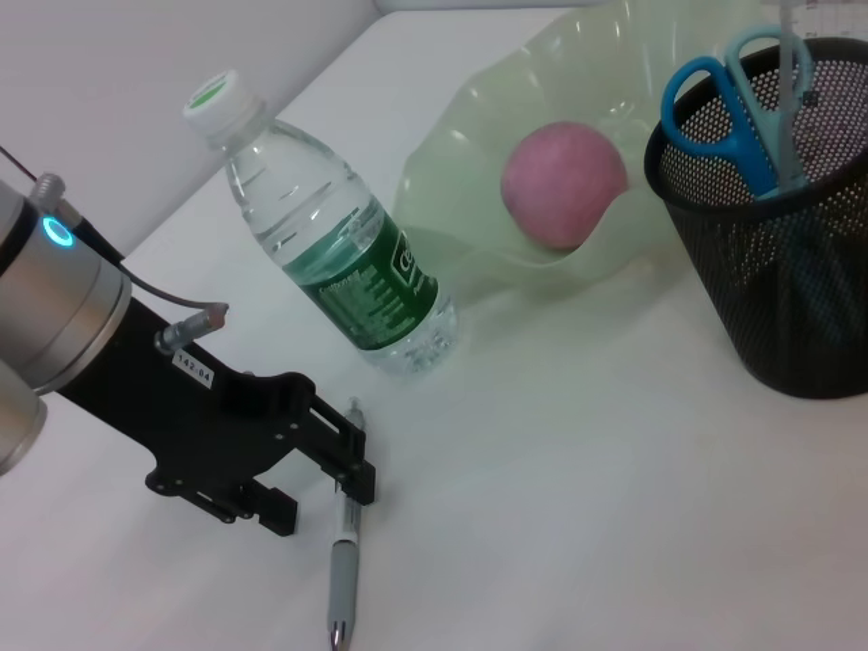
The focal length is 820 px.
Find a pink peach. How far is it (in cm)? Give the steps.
Position in the image: (563, 182)
Endpoints: (521, 230), (600, 132)
Size in pixels = sqrt((600 - 521)**2 + (230 - 132)**2) = 126 px
Actual size ~ 6.4 cm
Distance = focal length * actual size / size in pixels = 820 * 6.4 / 126 = 41.7 cm
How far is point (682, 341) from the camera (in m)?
0.366
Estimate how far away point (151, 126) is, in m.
0.804
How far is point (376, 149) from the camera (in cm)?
67.1
